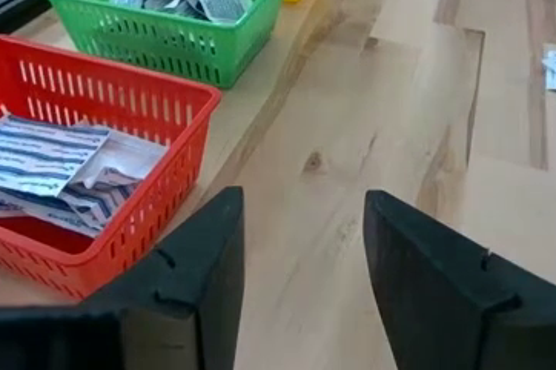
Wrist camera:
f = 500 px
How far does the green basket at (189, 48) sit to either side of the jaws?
5.9 cm to the left, roughly.
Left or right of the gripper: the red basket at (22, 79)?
Left, no doubt.
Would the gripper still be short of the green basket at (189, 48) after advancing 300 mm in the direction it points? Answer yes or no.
no
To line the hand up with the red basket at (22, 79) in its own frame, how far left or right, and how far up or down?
Go 15.5 cm to the left and 2.1 cm down.
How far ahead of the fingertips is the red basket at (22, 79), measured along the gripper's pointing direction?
19.0 cm in the pointing direction.
